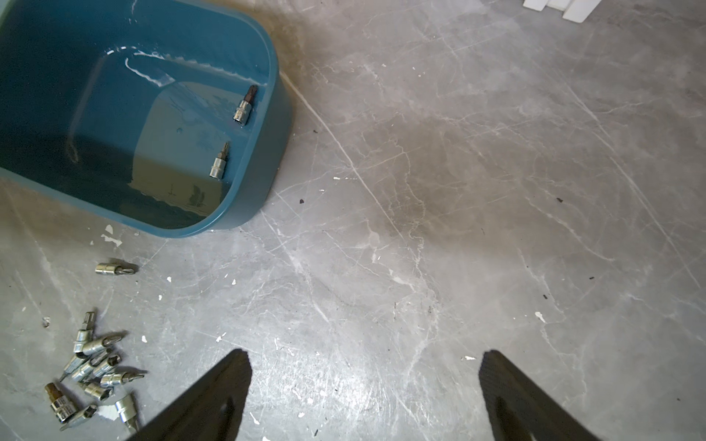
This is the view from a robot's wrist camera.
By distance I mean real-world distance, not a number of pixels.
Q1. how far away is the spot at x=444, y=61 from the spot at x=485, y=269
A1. Somewhere around 7.4 inches.

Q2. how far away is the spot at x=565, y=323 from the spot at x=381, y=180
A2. Somewhere around 7.6 inches.

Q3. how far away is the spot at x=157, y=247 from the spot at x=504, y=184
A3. Somewhere around 13.2 inches.

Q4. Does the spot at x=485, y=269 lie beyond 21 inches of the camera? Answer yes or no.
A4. no

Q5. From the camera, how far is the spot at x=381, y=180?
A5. About 9.2 inches from the camera.

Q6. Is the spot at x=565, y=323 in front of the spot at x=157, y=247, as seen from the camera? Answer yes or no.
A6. yes

